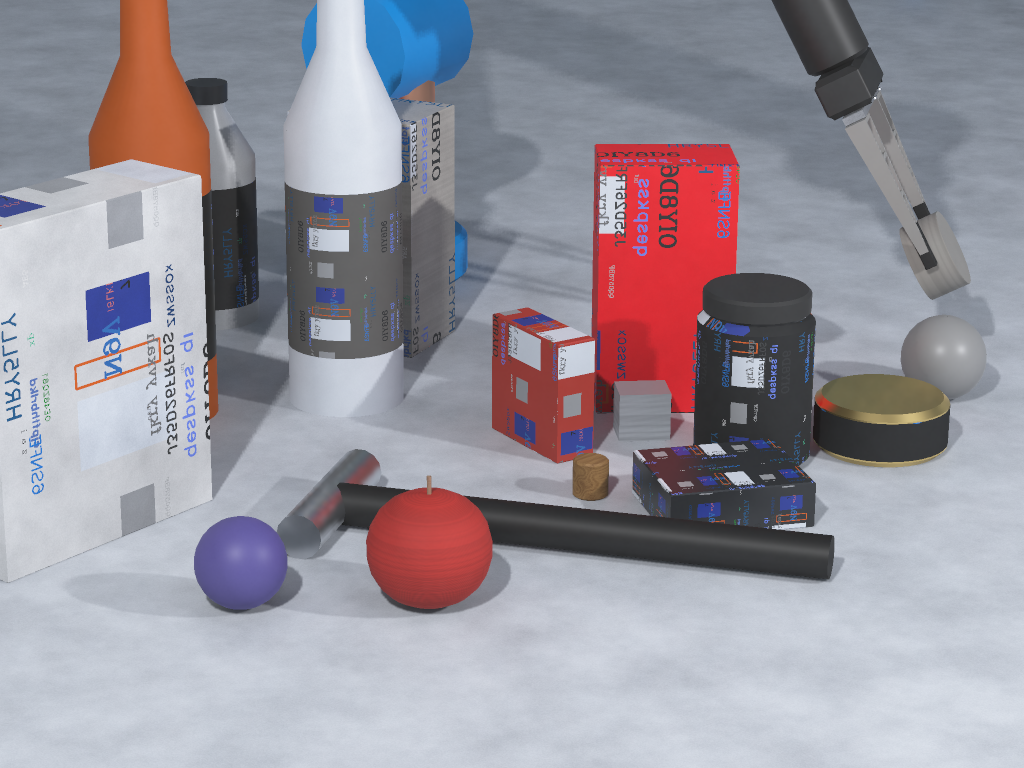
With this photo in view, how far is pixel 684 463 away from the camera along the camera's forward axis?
60.49 inches

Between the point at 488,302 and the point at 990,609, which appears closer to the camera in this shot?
the point at 990,609

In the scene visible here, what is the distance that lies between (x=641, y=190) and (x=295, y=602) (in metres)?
0.395

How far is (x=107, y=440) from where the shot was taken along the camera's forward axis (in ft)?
4.826

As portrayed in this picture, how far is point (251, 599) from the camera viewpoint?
4.542 feet

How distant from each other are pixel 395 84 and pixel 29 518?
0.571 m

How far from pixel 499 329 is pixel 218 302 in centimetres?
29.5

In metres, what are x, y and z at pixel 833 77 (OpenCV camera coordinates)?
(0.212, -0.202, 1.708)

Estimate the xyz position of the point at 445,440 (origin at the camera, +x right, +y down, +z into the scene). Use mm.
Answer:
(-42, 36, 1652)

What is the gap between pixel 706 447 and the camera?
1562 millimetres

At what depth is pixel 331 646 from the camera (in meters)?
1.360

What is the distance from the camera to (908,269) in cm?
201.7

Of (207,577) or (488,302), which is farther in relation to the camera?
(488,302)

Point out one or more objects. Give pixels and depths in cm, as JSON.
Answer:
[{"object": "can", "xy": [881, 420], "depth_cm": 159.8}, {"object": "ball", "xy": [240, 562], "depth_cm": 137.5}]

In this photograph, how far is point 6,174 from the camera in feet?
7.460

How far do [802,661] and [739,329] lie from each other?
28.0cm

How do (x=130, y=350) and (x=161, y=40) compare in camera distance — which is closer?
(x=130, y=350)

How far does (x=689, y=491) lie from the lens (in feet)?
4.902
